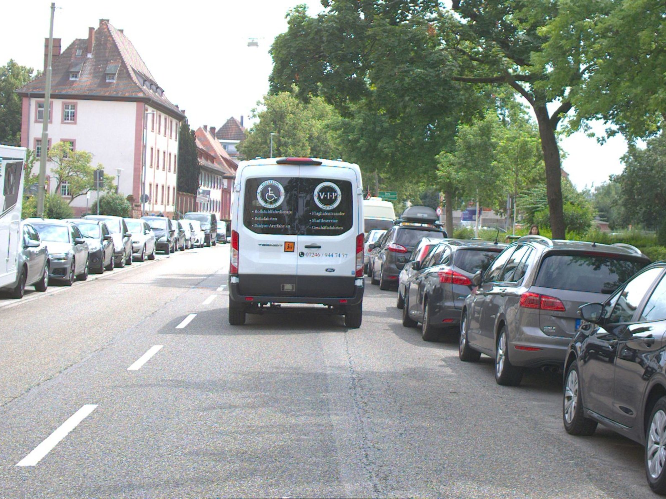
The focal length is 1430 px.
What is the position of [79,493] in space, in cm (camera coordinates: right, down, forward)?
(-144, 138, 810)

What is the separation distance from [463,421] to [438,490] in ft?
10.7

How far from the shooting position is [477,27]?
36.0 meters

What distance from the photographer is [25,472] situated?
28.8 ft

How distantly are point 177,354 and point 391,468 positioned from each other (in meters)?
7.99

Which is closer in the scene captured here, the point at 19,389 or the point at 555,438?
the point at 555,438

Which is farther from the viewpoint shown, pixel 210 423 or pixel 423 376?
pixel 423 376

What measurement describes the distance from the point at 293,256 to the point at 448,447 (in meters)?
10.1

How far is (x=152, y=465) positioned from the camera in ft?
29.4

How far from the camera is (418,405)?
1254 centimetres

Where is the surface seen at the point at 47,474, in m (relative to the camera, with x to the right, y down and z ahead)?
(-1.75, 1.37, 8.70)

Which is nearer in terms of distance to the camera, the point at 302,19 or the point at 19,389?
the point at 19,389

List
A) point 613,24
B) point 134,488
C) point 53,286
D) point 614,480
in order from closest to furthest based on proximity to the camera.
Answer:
point 134,488
point 614,480
point 613,24
point 53,286

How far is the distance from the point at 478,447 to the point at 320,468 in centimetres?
172

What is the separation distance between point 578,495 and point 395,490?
3.78 feet

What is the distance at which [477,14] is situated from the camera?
37120 millimetres

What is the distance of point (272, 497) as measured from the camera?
8.03m

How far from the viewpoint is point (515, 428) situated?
11.5 m

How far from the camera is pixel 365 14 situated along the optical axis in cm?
3675

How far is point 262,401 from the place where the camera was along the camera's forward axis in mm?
12312

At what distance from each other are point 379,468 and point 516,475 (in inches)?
35.5

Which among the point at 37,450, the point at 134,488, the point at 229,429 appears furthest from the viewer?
the point at 229,429

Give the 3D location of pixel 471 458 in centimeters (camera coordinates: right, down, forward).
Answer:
(94, 141, 970)
